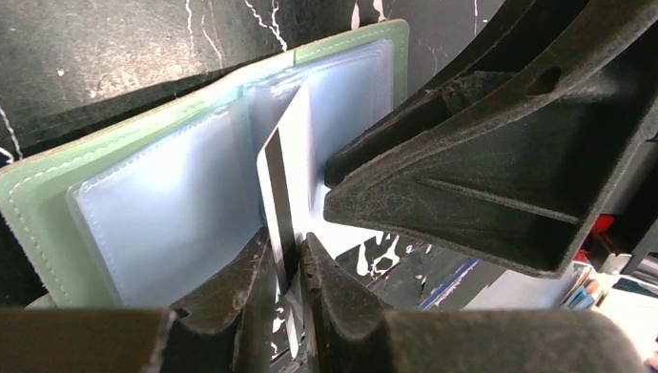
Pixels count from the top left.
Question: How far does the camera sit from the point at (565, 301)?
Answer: approximately 74.8 cm

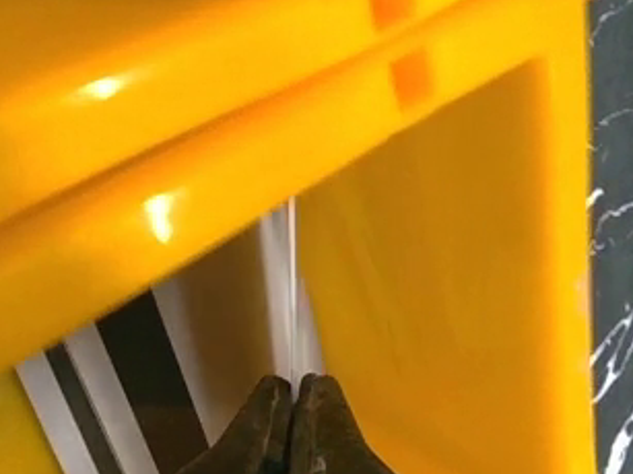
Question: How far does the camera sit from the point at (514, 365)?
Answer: approximately 15.4 cm

